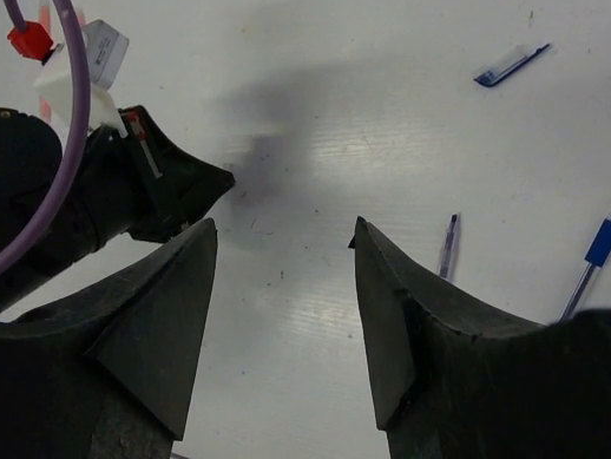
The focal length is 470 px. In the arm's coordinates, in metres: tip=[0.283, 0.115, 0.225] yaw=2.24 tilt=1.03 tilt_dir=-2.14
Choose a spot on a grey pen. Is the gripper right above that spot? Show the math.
Grey pen: at (603, 243)
Spot straight below the gripper: (438, 218)
Gap right in the image: about 0.101 m
Gap up in the image: about -0.014 m
Image right, in the arm's axes = (cos(yaw), sin(yaw)) = (cos(2.24), sin(2.24)) = (-0.620, 0.784)
Image up, in the arm's axes = (-sin(yaw), cos(yaw)) = (-0.784, -0.620)
Move = gap right * image right + gap up * image up = 0.101 * (-0.620, 0.784) + (-0.014) * (-0.784, -0.620) = (-0.052, 0.088) m
New position = tip + move = (0.283, 0.115) + (-0.052, 0.088) = (0.231, 0.203) m
Length of the move = sqrt((-0.052)^2 + 0.088^2) = 0.102 m
Lined up (within 0.02 m)? 0.102 >= 0.02, so no
